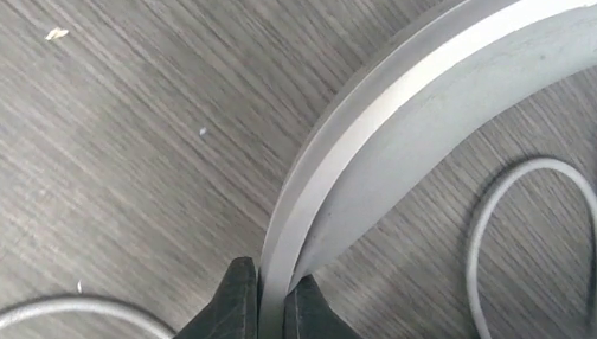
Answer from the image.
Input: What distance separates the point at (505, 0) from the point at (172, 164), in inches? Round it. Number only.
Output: 4
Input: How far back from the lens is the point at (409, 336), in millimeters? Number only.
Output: 196
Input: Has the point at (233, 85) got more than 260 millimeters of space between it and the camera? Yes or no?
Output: No.
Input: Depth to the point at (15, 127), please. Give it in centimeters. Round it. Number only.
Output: 15
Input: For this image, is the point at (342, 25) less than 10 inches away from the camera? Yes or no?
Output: Yes.
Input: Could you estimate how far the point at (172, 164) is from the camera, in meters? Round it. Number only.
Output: 0.16
